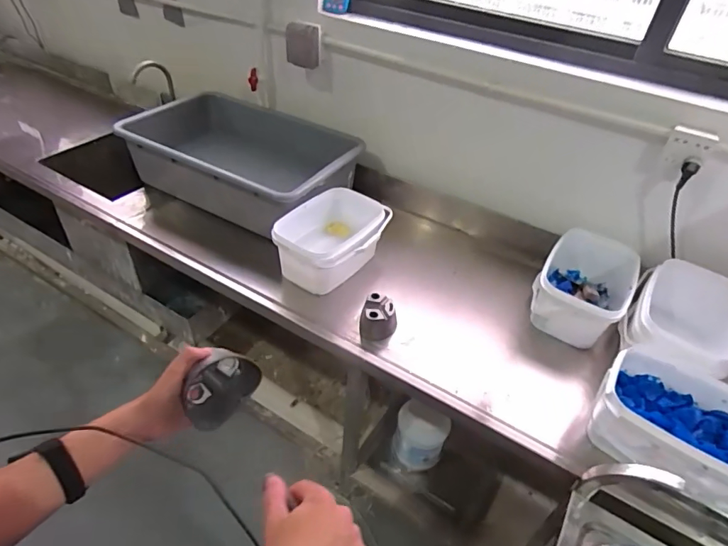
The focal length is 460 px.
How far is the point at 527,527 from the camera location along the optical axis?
137.7cm

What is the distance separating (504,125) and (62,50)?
1.953 meters

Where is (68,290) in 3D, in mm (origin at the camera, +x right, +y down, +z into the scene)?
(-1315, 77, 2050)

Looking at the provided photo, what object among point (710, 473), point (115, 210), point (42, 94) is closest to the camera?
point (710, 473)

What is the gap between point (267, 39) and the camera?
144.5cm

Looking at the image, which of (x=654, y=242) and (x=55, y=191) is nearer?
(x=654, y=242)

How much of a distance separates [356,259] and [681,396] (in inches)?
29.50

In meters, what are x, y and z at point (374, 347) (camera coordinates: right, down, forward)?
(0.024, 0.177, 1.087)

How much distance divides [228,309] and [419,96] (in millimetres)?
1067

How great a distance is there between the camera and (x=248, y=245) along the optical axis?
135.7 cm

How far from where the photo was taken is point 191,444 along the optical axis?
1.571 metres

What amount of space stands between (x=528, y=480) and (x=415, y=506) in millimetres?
373

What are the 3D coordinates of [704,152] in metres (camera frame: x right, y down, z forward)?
(0.725, -0.258, 0.982)

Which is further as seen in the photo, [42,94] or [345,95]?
[42,94]

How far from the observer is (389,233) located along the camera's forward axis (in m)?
1.446

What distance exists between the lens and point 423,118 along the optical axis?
1.560 m

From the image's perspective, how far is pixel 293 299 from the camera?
1.215 meters

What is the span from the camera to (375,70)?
1360 millimetres

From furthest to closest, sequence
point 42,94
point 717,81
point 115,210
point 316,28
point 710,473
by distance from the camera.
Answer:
point 42,94 > point 115,210 > point 316,28 > point 717,81 > point 710,473

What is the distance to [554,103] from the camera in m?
1.153

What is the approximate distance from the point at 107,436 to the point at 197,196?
100.6 cm

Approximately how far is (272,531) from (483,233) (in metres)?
1.131

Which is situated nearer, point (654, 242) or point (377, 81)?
point (654, 242)
